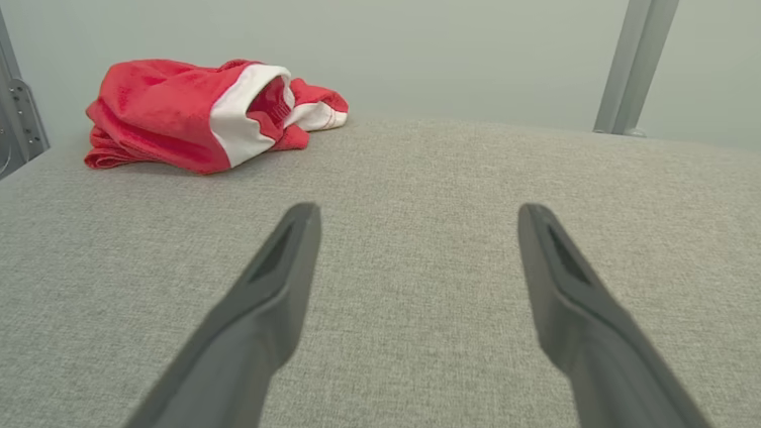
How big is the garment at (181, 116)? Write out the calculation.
Real span ≈ 18.6 cm
Edges: (89, 116), (346, 116)
Span in the image = 346 − 89 = 257 px
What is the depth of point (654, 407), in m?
0.067
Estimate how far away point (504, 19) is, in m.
0.676
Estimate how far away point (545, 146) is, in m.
0.398
